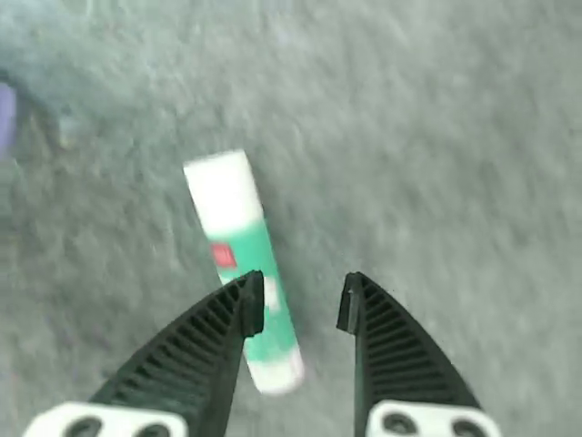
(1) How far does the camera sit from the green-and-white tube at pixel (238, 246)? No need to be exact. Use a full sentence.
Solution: The depth of the green-and-white tube at pixel (238, 246) is 13 cm.
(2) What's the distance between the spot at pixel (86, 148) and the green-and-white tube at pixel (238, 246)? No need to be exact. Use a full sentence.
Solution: The segment joining the spot at pixel (86, 148) and the green-and-white tube at pixel (238, 246) has a length of 6 cm.
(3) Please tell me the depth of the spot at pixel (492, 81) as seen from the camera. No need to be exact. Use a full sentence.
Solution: The camera is separated from the spot at pixel (492, 81) by 13 cm.
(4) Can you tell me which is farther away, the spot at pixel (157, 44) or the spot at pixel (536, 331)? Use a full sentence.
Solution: Depth comparison of the spot at pixel (157, 44) and the spot at pixel (536, 331): the farther is the spot at pixel (536, 331).
